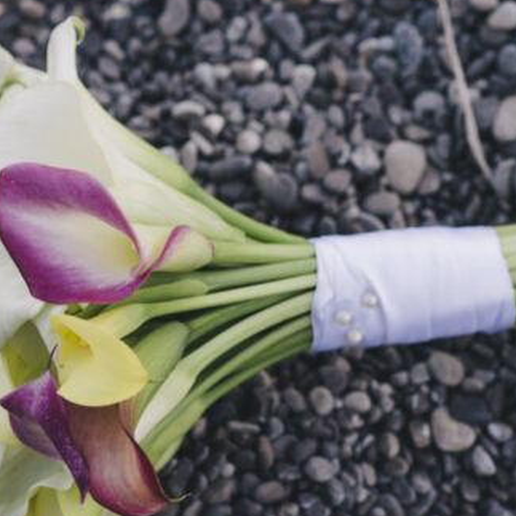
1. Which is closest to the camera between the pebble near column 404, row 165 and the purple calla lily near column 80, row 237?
The purple calla lily.
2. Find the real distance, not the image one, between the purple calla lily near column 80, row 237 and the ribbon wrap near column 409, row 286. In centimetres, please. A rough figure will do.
Approximately 17 centimetres.
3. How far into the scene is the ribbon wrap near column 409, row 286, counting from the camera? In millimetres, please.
Approximately 626 millimetres.
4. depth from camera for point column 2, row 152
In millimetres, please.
Approximately 544 millimetres.
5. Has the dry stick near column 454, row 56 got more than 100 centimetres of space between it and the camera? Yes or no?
No.
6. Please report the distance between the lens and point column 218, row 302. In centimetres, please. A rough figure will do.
Approximately 58 centimetres.
